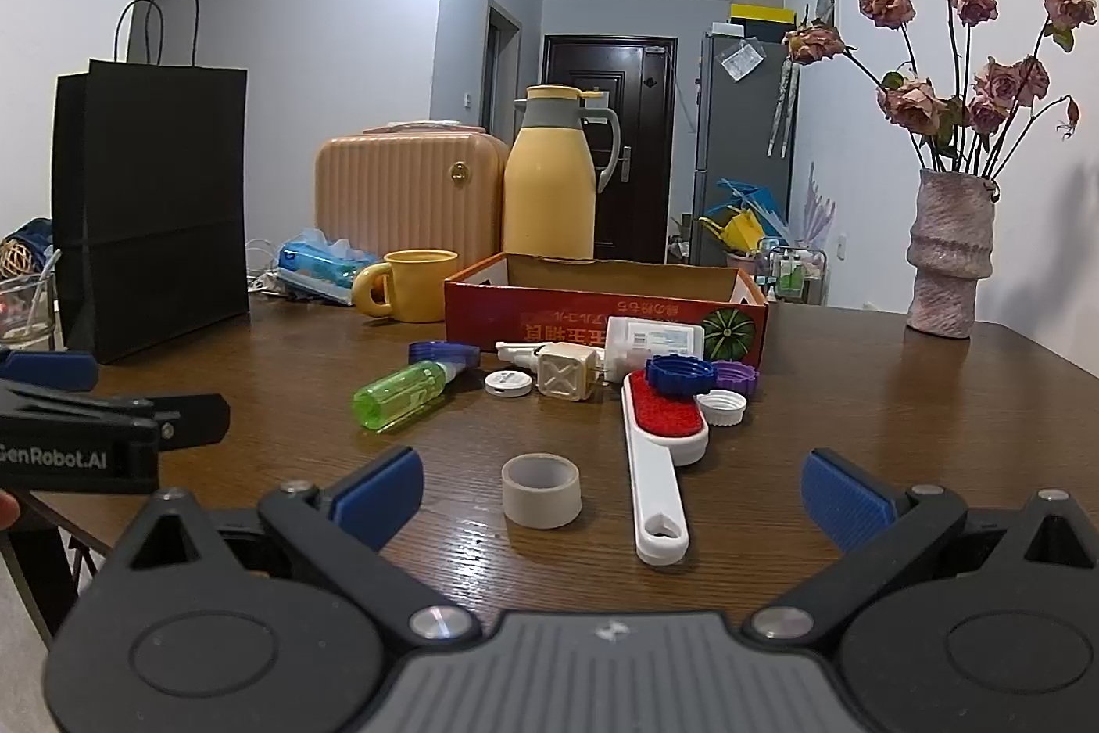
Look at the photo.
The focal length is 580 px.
Measured along the camera's axes, the move that sends the yellow thermos jug seen at [549, 172] to where the yellow mug seen at [410, 274] is comes to 15 centimeters to the left, 15 centimeters down and 13 centimeters back.
depth from camera, the ribbed pink case seen at [424, 186] vs the white round cap seen at [502, 384]: farther
Vertical direction in the photo, the yellow thermos jug to the cardboard box seen at [510, 299]: down.
To get the ribbed pink case seen at [424, 186] to the position of the cardboard box seen at [510, 299], move it in camera terms 18 centimeters to the right, 17 centimeters down and 24 centimeters back.
